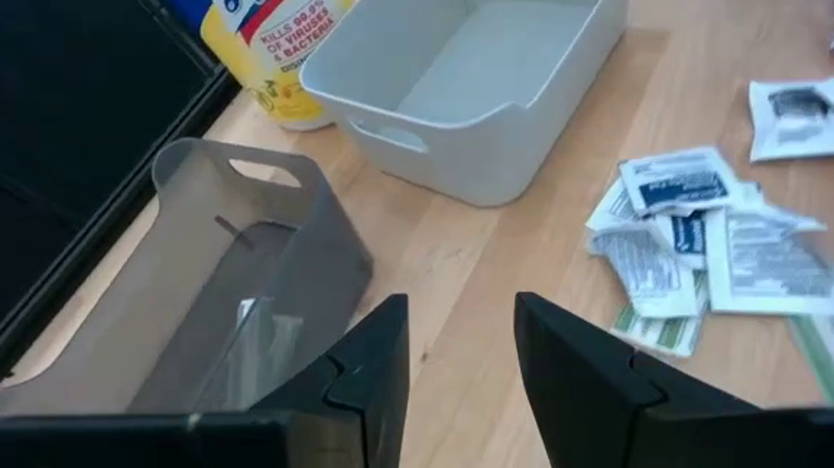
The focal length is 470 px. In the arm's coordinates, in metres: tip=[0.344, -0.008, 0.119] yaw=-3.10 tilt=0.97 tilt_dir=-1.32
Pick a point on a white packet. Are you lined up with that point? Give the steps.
White packet: pixel (804, 129)
Going straight down, the gripper lands at: (520, 420)
Offset right in the picture ≈ 0.155 m
Offset up in the picture ≈ 0.122 m
Picture right, in the arm's axes = (cos(yaw), sin(yaw)) = (cos(-3.10), sin(-3.10)) = (-0.999, -0.042)
Picture up, in the arm's axes = (-sin(yaw), cos(yaw)) = (0.042, -0.999)
Move = offset right × picture right + offset up × picture up = 0.155 × (-0.999, -0.042) + 0.122 × (0.042, -0.999) = (-0.150, -0.128) m
Goal = tip + move = (0.344, -0.008) + (-0.150, -0.128) = (0.194, -0.136) m
Distance to move = √((-0.150)² + (-0.128)²) = 0.197 m
Lined up (within 0.02 m)? 0.197 ≥ 0.02, so no
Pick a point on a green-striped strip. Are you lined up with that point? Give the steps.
Green-striped strip: pixel (810, 343)
Going straight down, the gripper lands at: (520, 420)
Offset right in the picture ≈ 0.121 m
Offset up in the picture ≈ 0.021 m
Picture right, in the arm's axes = (cos(yaw), sin(yaw)) = (cos(-3.10), sin(-3.10)) = (-0.999, -0.042)
Picture up, in the arm's axes = (-sin(yaw), cos(yaw)) = (0.042, -0.999)
Move = offset right × picture right + offset up × picture up = 0.121 × (-0.999, -0.042) + 0.021 × (0.042, -0.999) = (-0.120, -0.026) m
Goal = tip + move = (0.344, -0.008) + (-0.120, -0.026) = (0.224, -0.034) m
Distance to move = √((-0.120)² + (-0.026)²) = 0.123 m
Lined up (within 0.02 m)? 0.123 ≥ 0.02, so no
